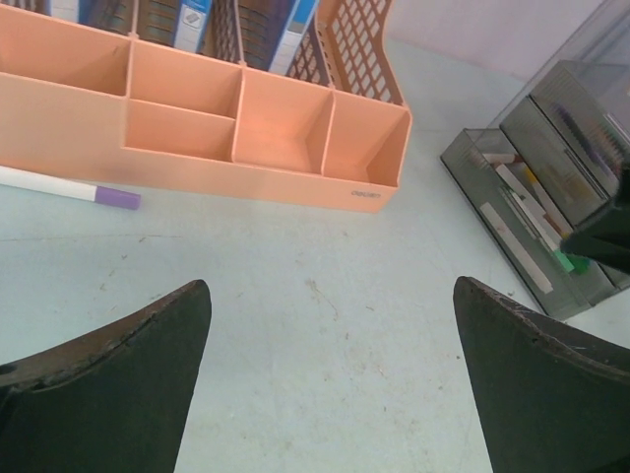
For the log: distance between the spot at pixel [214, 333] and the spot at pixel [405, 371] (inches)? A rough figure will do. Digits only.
6

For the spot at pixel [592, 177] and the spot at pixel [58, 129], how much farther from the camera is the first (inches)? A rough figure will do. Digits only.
6

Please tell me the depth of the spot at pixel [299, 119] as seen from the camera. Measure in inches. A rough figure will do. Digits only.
15

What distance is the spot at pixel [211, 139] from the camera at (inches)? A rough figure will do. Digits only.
14

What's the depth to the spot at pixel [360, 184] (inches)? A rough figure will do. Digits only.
15

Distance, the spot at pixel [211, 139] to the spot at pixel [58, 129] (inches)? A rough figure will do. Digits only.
4

